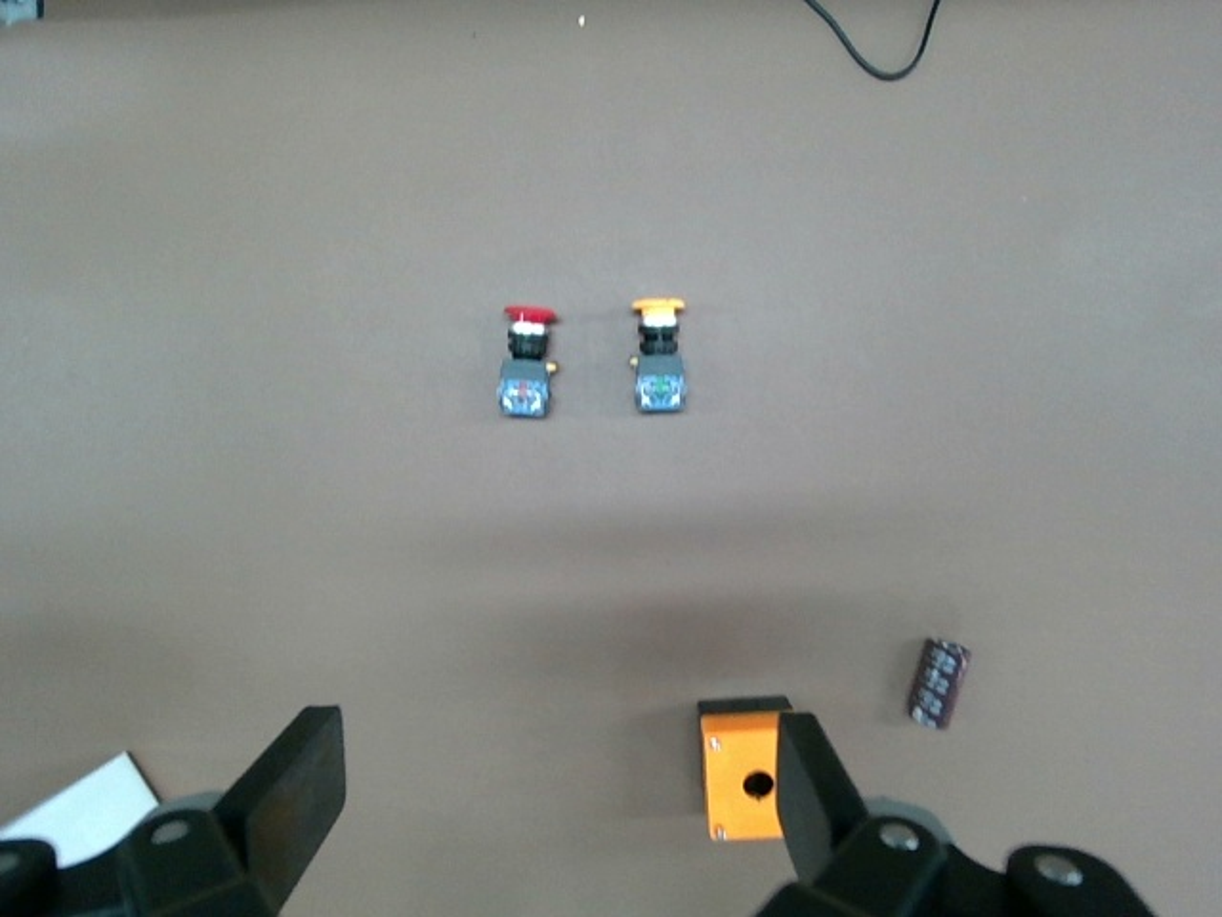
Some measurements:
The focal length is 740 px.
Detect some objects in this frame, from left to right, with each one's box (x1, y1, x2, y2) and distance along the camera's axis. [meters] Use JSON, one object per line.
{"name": "white card", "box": [0, 753, 158, 869], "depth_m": 0.524}
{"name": "orange box", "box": [701, 711, 783, 841], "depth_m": 0.517}
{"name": "dark cylindrical capacitor", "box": [907, 638, 972, 730], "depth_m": 0.550}

